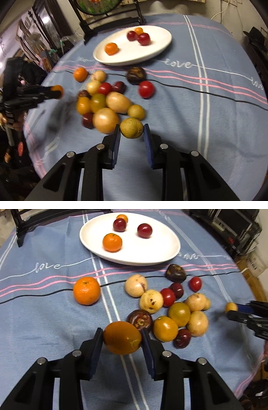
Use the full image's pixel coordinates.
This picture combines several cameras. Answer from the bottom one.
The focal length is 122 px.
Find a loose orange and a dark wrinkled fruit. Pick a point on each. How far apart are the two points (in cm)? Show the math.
Loose orange: pixel (86, 290), depth ≈ 17.7 cm
Dark wrinkled fruit: pixel (176, 271), depth ≈ 22.8 cm
Difference across the image ≈ 17.0 cm
Depth difference = 22.8 - 17.7 = 5.1 cm
Straight-line distance = sqrt(difference across the image^2 + depth difference^2) = sqrt(17.0^2 + 5.1^2) = 17.7 cm
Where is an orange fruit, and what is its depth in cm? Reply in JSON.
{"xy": [122, 338], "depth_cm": 10.5}
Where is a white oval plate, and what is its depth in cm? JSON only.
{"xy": [161, 253], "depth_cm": 27.2}
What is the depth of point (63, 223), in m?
0.32
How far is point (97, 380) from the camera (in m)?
0.14
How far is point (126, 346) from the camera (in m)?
0.10
